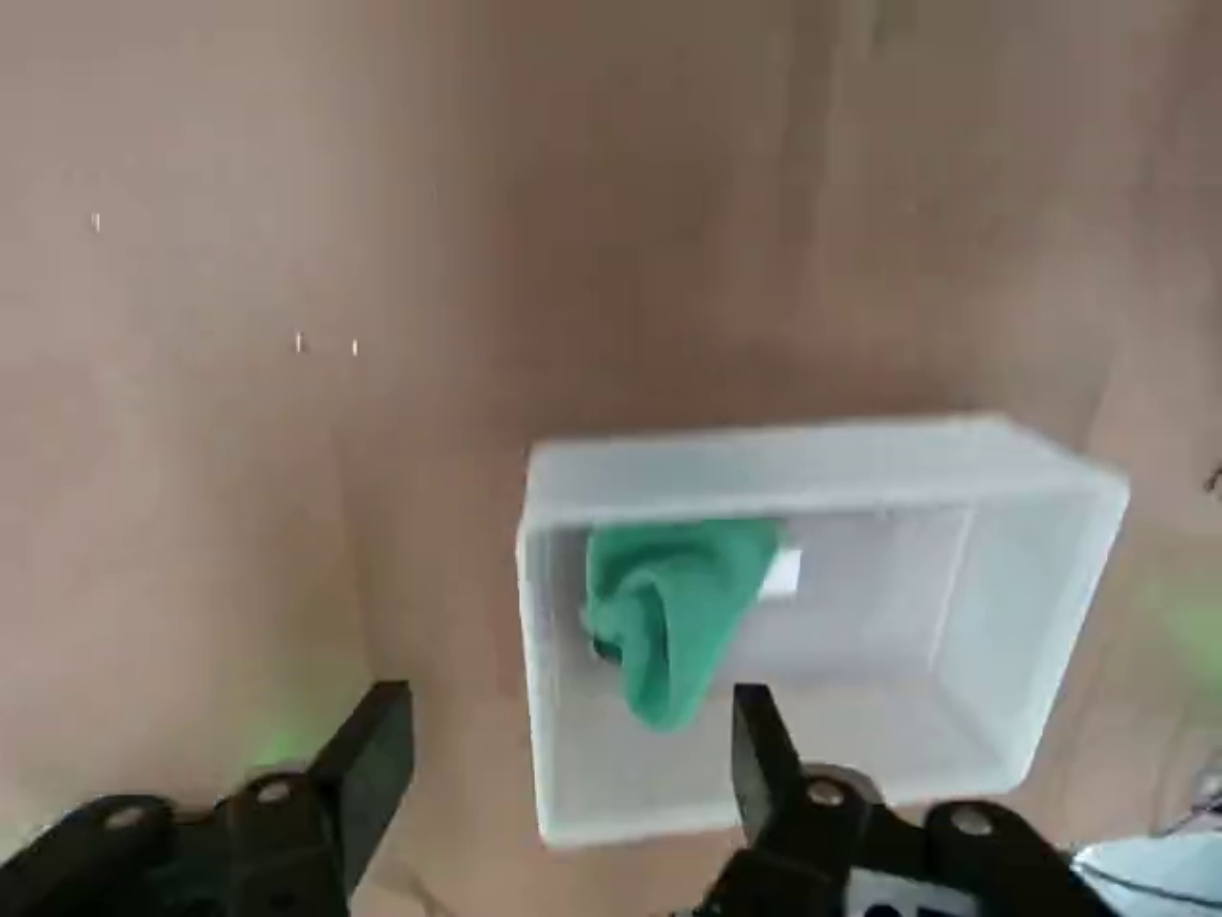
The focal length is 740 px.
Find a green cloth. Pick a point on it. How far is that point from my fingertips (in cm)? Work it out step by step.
Where the fingertips would meet: pixel (575, 709), depth ~ 15.6 cm
Green cloth: pixel (673, 591), depth ~ 43.4 cm
Forward = object depth - fingertip depth = 43.4 - 15.6 = 27.8 cm
Right of the fingertips ~ 4.3 cm
Down from the fingertips ~ 2.1 cm
Straight-line distance = sqrt(forward**2 + right**2 + down**2) = sqrt(27.8**2 + 4.3**2 + 2.1**2) = 28.2 cm
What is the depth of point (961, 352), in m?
0.441
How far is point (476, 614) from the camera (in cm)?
49.5
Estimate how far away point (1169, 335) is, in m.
0.453
